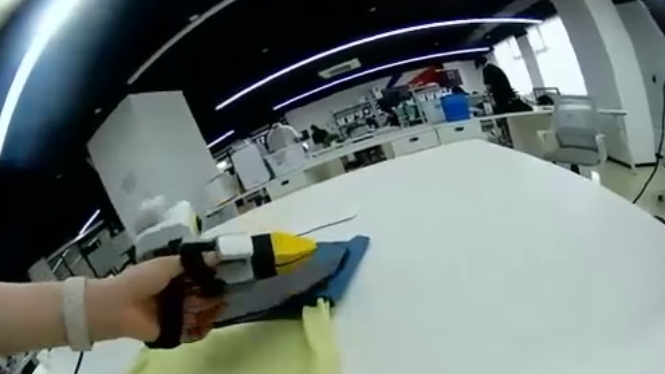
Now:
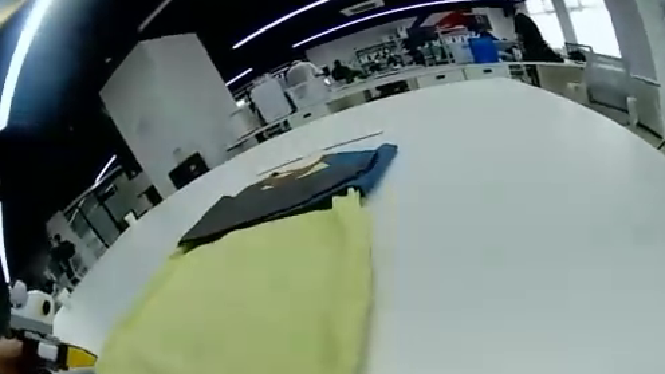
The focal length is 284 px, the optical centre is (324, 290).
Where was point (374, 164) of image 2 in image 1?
[345, 264]
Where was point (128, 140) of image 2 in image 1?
[111, 196]
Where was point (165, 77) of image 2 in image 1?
[150, 134]
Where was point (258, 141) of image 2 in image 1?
[237, 208]
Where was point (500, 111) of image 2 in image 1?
[474, 185]
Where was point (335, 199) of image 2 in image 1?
[305, 309]
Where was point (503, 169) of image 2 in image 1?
[477, 266]
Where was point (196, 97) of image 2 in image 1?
[179, 158]
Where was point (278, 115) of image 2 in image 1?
[257, 182]
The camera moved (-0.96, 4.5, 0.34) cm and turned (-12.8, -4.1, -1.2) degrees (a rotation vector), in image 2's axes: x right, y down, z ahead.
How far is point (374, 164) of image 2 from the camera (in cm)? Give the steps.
In image 1: (345, 264)
Lens distortion: too large to triangulate
Depth ≈ 30.5 cm
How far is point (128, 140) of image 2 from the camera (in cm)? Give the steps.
In image 1: (111, 196)
Lens distortion: too large to triangulate
Depth ≈ 241.6 cm
